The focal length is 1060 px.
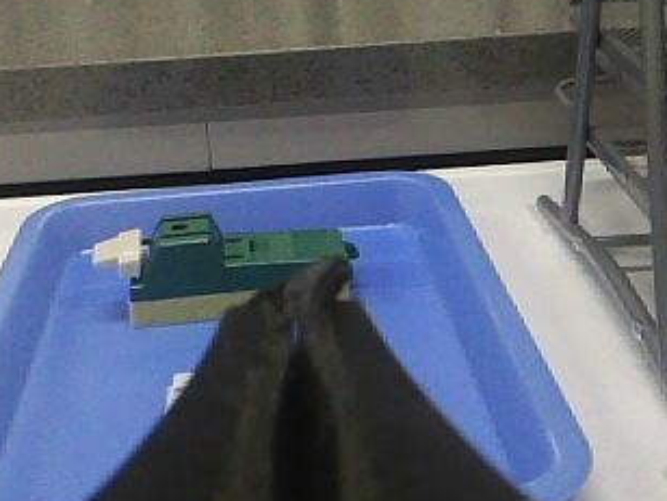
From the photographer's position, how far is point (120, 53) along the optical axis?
0.743 metres

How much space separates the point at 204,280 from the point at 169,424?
0.473 meters

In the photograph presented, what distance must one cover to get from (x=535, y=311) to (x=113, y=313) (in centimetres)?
22.8

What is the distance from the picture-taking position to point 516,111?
0.756 meters

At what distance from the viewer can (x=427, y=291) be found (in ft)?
1.933

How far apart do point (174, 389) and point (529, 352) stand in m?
0.157

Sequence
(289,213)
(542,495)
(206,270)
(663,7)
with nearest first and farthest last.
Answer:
1. (542,495)
2. (663,7)
3. (206,270)
4. (289,213)

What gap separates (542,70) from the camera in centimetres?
74.0

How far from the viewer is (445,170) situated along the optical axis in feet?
2.492

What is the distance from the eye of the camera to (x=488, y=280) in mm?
539

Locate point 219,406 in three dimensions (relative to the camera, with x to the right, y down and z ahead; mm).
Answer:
(-10, 14, 95)

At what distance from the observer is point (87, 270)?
25.02 inches

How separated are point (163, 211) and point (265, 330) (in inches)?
22.01

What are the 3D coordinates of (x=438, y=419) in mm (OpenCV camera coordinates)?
(9, 14, 92)

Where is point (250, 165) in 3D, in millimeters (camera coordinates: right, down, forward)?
(-61, -61, 768)

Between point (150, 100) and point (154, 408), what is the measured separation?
11.76 inches

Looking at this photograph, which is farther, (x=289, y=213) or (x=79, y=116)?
(x=79, y=116)

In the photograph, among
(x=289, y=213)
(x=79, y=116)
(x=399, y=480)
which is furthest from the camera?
(x=79, y=116)

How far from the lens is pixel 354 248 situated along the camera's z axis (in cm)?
59.2

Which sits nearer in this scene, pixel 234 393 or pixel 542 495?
pixel 234 393

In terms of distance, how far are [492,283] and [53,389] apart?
221 mm

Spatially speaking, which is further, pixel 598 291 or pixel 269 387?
pixel 598 291

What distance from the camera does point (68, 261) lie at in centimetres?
64.3
